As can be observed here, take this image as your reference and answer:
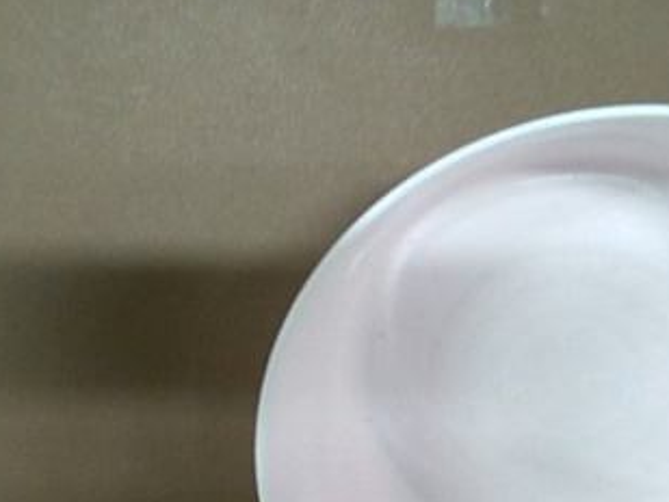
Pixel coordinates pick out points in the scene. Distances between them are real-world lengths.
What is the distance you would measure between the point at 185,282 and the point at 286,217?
0.087ft

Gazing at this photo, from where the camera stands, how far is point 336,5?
182mm

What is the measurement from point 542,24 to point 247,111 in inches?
2.59

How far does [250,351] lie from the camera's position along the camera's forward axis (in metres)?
0.186

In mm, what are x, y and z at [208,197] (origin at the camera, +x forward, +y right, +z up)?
(182, -27, 11)

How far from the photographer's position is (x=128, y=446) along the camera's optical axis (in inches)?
7.24

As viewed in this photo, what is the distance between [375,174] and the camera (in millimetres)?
186

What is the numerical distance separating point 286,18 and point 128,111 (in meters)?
0.039

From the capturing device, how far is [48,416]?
0.594 feet

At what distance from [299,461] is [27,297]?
69 millimetres

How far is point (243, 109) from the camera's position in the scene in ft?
0.595

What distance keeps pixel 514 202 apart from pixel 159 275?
0.078 metres

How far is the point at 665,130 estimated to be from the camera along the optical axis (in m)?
0.162

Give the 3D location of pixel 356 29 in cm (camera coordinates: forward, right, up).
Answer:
(18.3, 0.4, 4.7)

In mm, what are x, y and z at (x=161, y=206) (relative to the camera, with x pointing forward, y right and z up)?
(181, -38, 10)

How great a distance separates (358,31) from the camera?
183mm

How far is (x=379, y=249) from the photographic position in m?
0.179

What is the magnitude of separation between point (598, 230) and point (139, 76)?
0.103 meters
